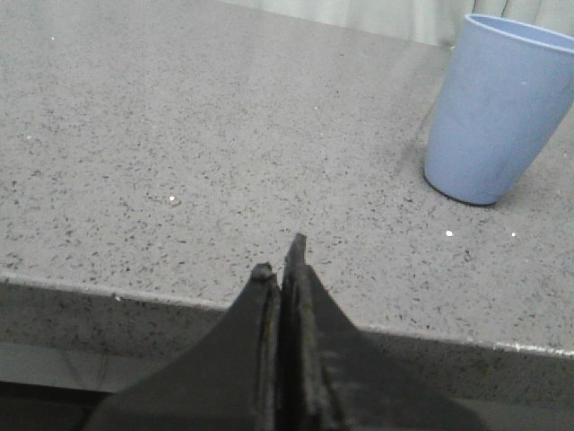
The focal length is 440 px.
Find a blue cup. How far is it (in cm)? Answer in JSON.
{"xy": [507, 93], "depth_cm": 24.4}
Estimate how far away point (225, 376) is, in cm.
6.6
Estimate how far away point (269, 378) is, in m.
0.08
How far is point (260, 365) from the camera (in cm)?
7.3
